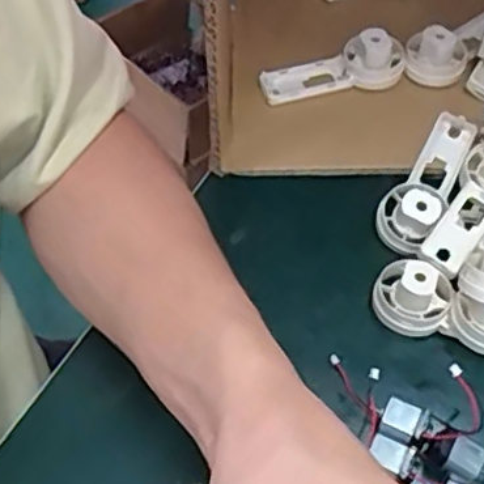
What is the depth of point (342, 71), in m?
0.45
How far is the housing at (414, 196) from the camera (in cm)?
42.3
